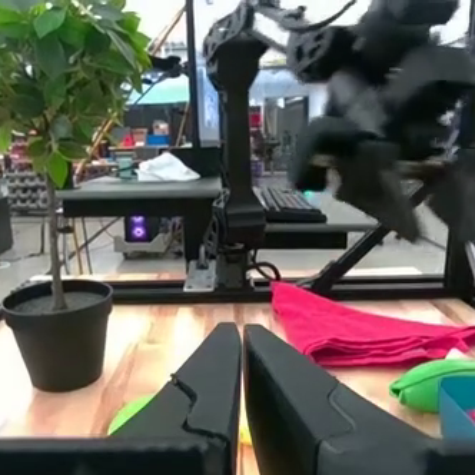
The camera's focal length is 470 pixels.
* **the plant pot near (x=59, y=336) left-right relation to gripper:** Left
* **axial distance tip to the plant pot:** 33.7 centimeters
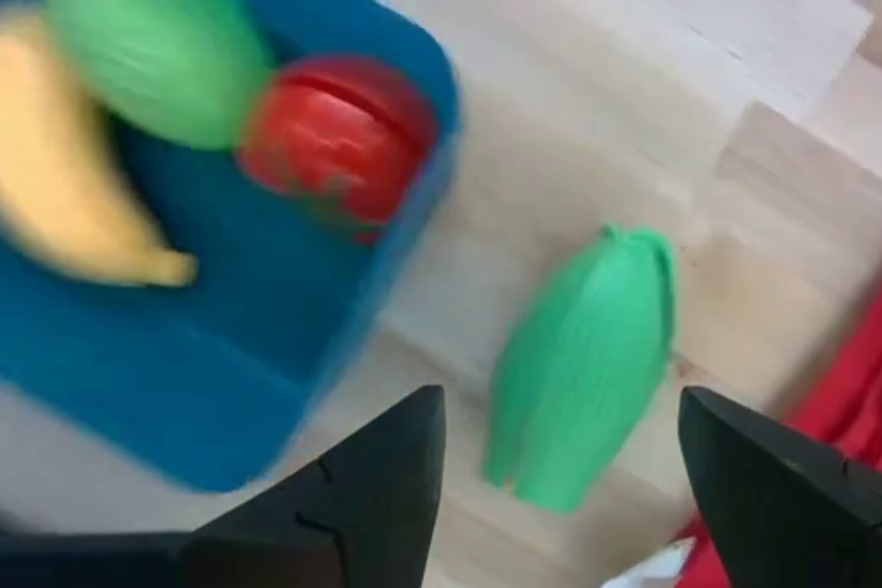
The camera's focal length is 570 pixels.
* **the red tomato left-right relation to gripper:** Left
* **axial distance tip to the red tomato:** 7.2 centimeters
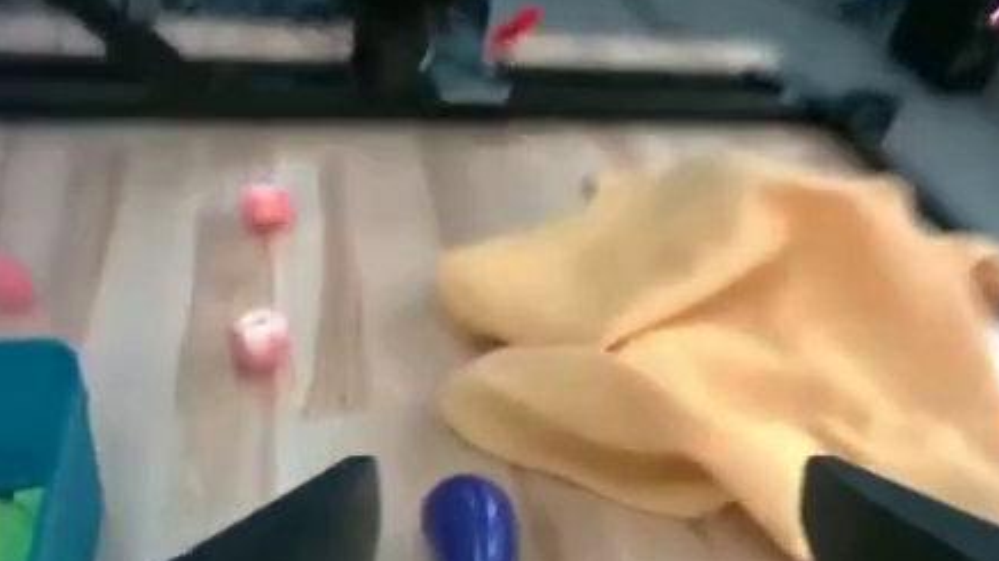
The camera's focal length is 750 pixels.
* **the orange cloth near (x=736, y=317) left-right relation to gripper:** Right
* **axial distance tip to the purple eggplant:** 14.0 centimeters
